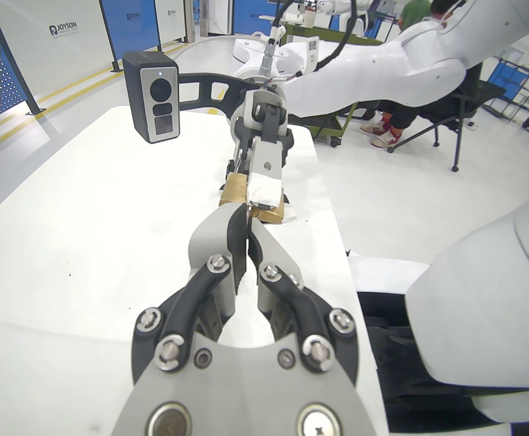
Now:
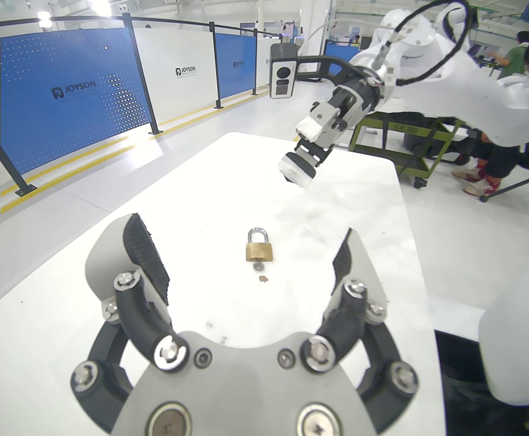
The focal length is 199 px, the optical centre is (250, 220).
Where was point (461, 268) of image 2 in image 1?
[375, 216]
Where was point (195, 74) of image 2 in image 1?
[77, 31]
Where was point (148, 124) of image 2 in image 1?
[23, 103]
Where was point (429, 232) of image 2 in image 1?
[347, 187]
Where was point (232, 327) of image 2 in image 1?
hidden
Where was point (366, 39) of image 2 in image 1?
out of view
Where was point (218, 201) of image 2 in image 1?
[95, 217]
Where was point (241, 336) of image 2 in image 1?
hidden
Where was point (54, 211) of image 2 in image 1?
out of view
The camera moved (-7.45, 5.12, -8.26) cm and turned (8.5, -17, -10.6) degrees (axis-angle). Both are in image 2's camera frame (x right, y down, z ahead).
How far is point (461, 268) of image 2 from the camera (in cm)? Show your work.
In image 1: (375, 216)
Lens distortion: too large to triangulate
Depth: about 108.7 cm
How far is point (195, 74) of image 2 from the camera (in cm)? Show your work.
In image 1: (77, 31)
Lens distortion: too large to triangulate
Depth: about 273.8 cm
